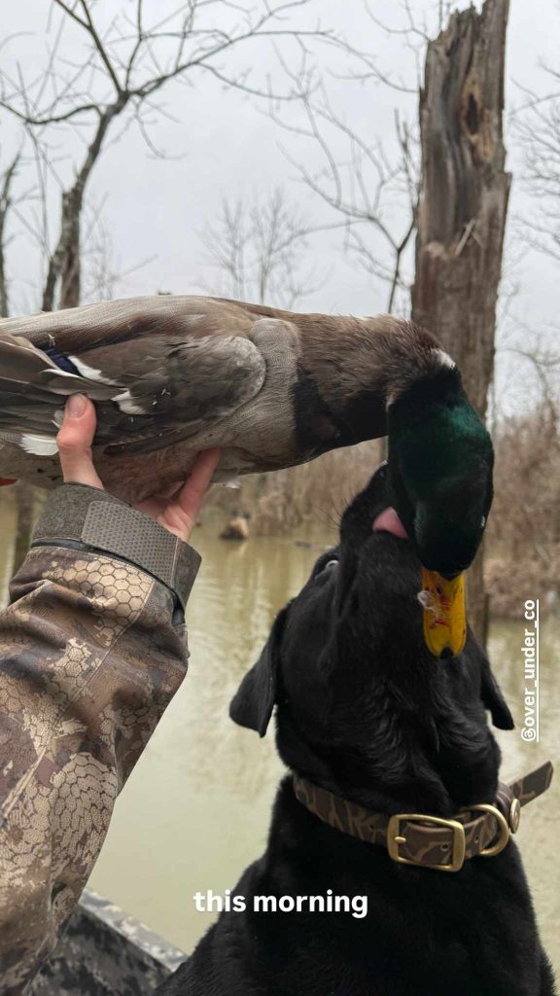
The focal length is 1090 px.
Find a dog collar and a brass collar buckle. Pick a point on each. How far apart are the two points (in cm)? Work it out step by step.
Dog collar: at (427, 827), depth ≈ 73.9 cm
Brass collar buckle: at (425, 819), depth ≈ 74.2 cm
Difference in the image plane ≈ 0.5 cm
Depth difference = 74.2 - 73.9 = 0.3 cm
Total distance = √(difference in the image plane² + depth difference²) = √(0.5² + 0.3²) = 0.6 cm
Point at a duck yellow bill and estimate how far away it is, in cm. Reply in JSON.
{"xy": [443, 613], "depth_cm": 67.9}
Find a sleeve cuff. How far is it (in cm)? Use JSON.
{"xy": [117, 535], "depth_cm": 62.2}
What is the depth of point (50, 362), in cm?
69.5
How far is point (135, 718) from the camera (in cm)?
58.8
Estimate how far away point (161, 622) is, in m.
0.604
